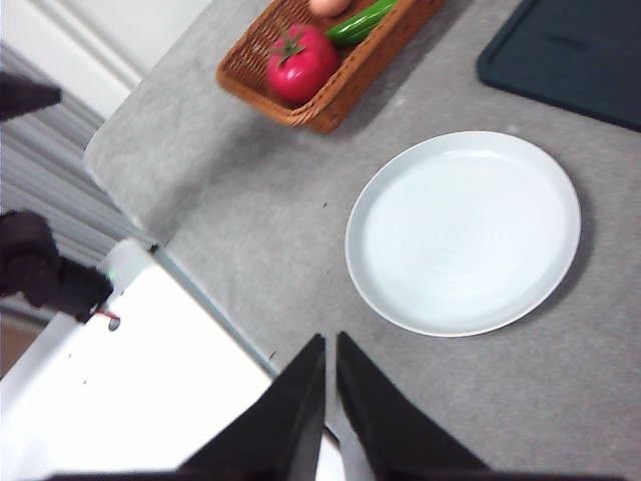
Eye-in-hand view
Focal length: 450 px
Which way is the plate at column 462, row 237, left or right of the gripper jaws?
right
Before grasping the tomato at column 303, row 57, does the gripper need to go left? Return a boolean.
True
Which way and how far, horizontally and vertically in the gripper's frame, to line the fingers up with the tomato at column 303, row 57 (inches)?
1.0 left, then 3.1 up
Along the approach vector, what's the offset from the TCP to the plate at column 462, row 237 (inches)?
9.6
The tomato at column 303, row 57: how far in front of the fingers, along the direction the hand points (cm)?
41.2
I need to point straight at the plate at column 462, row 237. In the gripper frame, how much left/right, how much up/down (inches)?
4.3 right, then 2.4 down
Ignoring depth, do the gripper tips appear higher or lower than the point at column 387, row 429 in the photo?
Higher
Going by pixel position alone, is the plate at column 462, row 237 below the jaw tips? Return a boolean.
False
